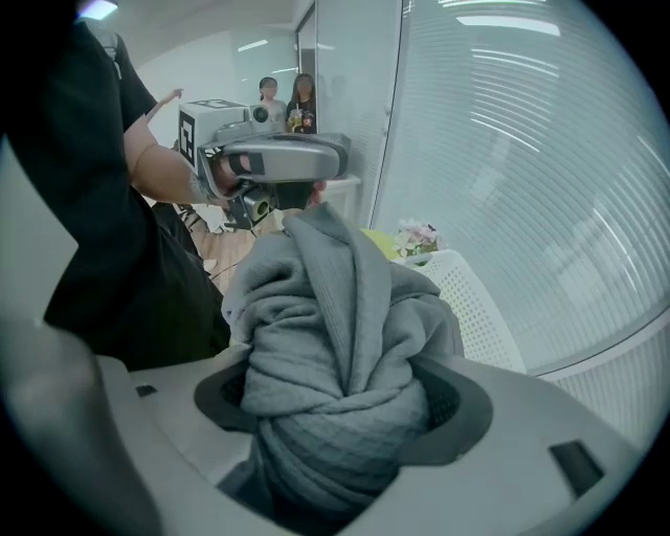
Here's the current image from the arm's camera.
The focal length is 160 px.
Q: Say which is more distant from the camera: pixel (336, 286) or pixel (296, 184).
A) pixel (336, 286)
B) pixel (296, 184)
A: B) pixel (296, 184)
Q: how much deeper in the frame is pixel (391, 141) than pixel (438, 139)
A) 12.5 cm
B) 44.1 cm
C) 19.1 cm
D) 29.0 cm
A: C) 19.1 cm
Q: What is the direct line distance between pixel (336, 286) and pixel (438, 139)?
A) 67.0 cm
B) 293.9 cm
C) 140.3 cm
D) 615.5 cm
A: A) 67.0 cm
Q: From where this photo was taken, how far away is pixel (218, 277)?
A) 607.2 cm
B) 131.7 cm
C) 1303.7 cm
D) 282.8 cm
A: B) 131.7 cm
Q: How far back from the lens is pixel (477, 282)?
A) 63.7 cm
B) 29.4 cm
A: B) 29.4 cm
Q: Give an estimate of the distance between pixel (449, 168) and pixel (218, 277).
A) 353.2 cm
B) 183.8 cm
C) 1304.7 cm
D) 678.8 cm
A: B) 183.8 cm
